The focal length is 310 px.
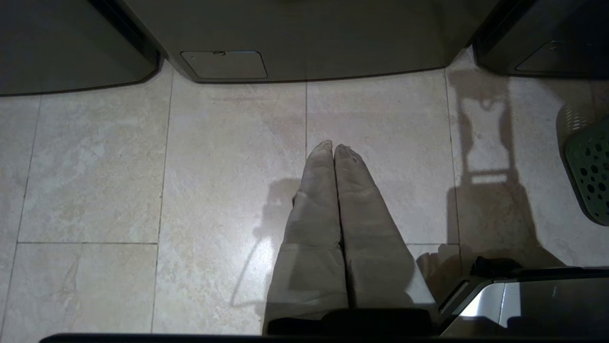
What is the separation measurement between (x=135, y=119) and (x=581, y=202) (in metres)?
1.02

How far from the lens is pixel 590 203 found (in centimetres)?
63.2

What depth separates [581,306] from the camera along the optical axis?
1.376 feet

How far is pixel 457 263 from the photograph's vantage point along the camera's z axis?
0.66 m

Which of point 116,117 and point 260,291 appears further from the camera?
point 116,117

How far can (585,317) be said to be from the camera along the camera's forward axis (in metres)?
0.42

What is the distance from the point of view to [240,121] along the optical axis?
735 mm

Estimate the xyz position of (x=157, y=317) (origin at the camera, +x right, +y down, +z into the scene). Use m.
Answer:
(-0.322, 0.315, 0.670)

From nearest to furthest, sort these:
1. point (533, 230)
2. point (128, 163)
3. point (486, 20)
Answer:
point (486, 20), point (533, 230), point (128, 163)

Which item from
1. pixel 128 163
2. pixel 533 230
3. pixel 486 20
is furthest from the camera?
pixel 128 163

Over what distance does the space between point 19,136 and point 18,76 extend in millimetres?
158

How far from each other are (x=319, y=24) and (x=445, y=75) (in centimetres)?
36.8

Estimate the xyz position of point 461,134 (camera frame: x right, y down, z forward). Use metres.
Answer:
(0.355, -0.089, 0.704)

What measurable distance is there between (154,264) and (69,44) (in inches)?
18.50

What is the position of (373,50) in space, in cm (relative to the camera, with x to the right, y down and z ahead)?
(13.5, -24.4, 61.6)

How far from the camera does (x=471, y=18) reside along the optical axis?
1.790 feet

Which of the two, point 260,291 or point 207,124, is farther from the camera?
point 207,124

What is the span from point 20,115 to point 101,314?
52.3 centimetres

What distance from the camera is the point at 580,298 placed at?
16.50 inches

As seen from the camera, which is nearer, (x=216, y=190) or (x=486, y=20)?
(x=486, y=20)

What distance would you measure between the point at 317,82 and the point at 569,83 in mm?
579

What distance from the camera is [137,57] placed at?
671mm

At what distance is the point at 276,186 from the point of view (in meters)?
0.70
